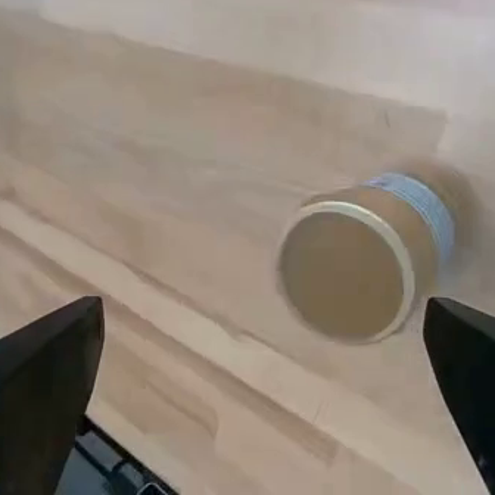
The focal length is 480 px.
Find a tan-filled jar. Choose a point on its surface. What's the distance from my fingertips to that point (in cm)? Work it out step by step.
Where the fingertips would meet: pixel (265, 313), depth ≈ 10.9 cm
Tan-filled jar: pixel (374, 234), depth ≈ 16.6 cm
Forward = object depth − fingertip depth = 16.6 − 10.9 = 5.7 cm
Right of the fingertips ≈ 4.4 cm
Down from the fingertips ≈ -1.8 cm
Straight-line distance = √(forward² + right² + down²) = √(5.7² + 4.4² + (-1.8)²) = 7.4 cm
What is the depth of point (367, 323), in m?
0.177
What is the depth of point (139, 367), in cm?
46.6
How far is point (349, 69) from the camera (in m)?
0.263
